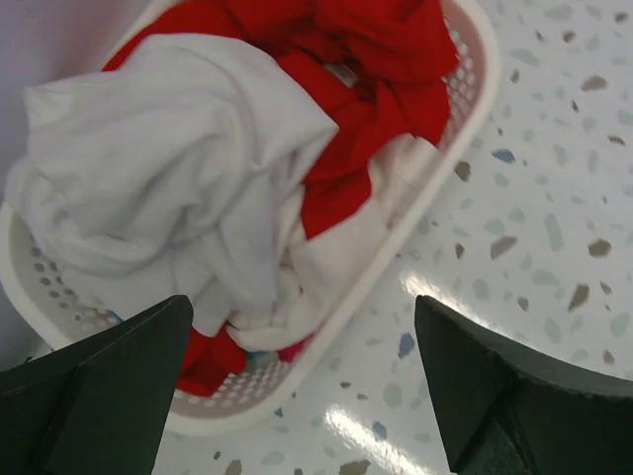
What is the distance between the camera and the surface at [338, 182]? -> about 242 millimetres
Please report the distance between the lens and the surface at [263, 423]. -> about 320 millimetres
Depth order question: does the surface at [127, 200] come after the surface at [386, 27] going away from the camera? Return a boolean. -> false
Checking: how far is the surface at [293, 145] from my camera right now? -> about 203 millimetres
Can you tell if the surface at [165, 224] is more than 300 millimetres away from the camera? Return a boolean. -> false
Taking depth into account, what's the distance between the surface at [293, 145] and the surface at [386, 27]? -> about 82 millimetres
